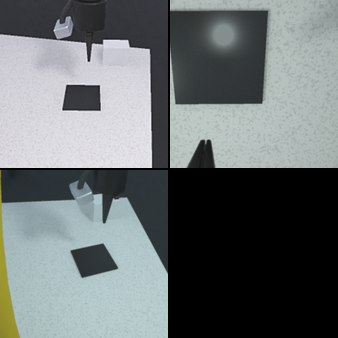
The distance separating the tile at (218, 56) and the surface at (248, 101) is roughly 67 mm.
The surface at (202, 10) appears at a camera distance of 185 mm.
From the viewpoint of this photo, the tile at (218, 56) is 197 mm away.
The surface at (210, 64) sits 198 mm from the camera.
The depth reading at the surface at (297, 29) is 209 mm.
